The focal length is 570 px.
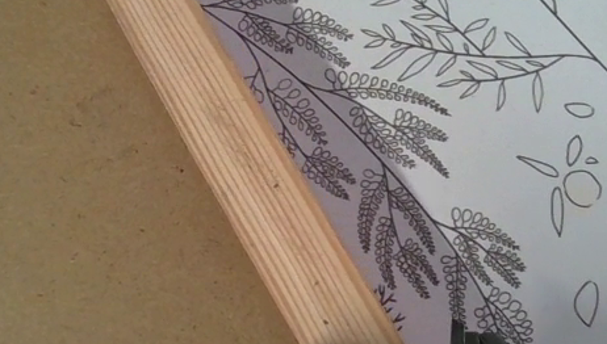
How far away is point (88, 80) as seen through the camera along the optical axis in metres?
0.130

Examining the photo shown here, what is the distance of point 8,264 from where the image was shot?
0.123 meters

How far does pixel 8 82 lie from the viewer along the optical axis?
0.131 metres

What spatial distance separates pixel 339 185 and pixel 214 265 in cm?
3.1

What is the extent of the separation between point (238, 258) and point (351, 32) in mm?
57

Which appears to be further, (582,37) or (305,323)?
(582,37)

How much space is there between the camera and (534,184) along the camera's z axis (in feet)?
0.380

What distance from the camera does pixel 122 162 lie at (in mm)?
125

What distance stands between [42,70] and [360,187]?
74 millimetres

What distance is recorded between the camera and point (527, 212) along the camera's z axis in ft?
0.377

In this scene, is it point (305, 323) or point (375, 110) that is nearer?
point (305, 323)

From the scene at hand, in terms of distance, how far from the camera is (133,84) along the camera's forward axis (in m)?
0.129

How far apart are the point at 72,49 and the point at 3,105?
1.9 cm

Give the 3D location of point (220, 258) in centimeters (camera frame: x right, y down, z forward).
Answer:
(-1.7, 1.8, 11.9)

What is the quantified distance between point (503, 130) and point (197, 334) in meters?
0.077

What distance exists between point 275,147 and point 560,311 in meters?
0.066

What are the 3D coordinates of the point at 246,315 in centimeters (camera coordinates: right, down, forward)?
(-1.1, 2.9, 11.6)

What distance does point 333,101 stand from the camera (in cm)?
12.7

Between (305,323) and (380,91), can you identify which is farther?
(380,91)

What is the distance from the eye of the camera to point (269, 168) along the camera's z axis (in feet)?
0.350

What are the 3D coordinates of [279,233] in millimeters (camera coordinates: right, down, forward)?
(-4, 11, 104)
